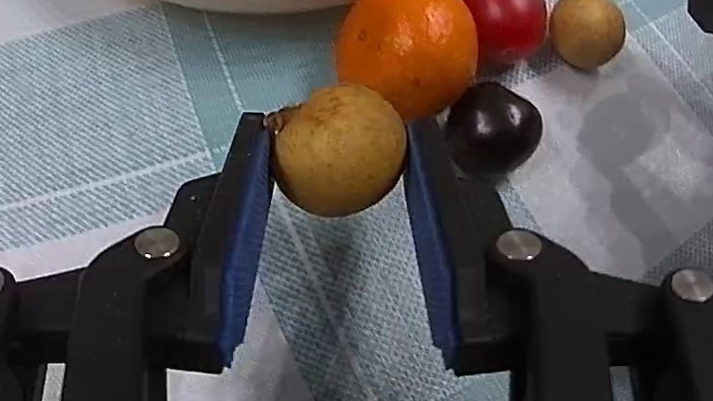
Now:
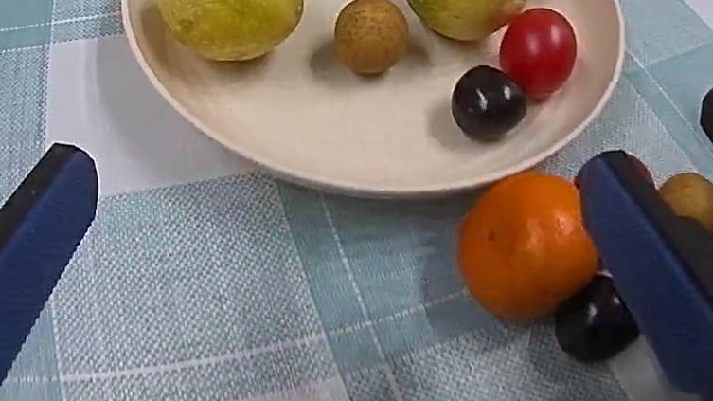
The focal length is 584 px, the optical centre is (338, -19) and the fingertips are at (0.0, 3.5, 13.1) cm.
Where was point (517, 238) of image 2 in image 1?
[386, 34]
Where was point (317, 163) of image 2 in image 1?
out of view
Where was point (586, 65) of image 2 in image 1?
out of view
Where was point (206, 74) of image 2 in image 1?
out of view
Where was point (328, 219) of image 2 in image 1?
[213, 41]
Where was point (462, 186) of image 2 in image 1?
out of view
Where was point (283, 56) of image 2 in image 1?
out of view
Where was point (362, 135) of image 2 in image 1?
out of view
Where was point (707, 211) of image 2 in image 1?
[602, 21]
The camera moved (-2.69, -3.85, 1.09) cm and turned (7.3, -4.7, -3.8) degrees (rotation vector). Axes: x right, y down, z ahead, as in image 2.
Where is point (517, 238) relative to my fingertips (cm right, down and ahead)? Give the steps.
In image 1: (386, 34)
Lens distortion: too large to triangulate
Depth ~ 15.6 cm
Right of the camera ~ 5.3 cm
Down from the camera ~ 7.6 cm
Offset = (right, down, depth) - fingertips = (5.3, 7.6, 15.6) - (0.0, 3.5, 13.1) = (5.3, 4.1, 2.5) cm
Would the fingertips close on that exact spot? no
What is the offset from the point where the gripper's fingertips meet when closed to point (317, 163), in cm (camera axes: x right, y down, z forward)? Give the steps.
In image 1: out of view, so can't triangulate
Depth ~ 21.2 cm
Right of the camera ~ -0.8 cm
Down from the camera ~ 6.8 cm
Offset = (right, down, depth) - fingertips = (-0.8, 6.8, 21.2) - (0.0, 3.5, 13.1) = (-0.8, 3.3, 8.1) cm
Would the fingertips close on that exact spot? no
